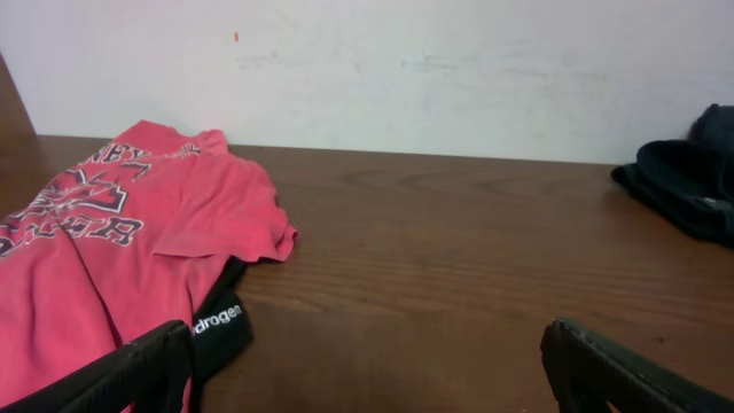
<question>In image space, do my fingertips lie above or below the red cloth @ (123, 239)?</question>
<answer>below</answer>
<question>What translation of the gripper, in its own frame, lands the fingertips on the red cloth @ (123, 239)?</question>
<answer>left: 22.6 cm / down: 10.3 cm / forward: 21.9 cm</answer>
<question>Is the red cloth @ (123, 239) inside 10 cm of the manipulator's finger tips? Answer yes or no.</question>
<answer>no</answer>
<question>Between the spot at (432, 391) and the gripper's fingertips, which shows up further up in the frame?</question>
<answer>the gripper's fingertips</answer>
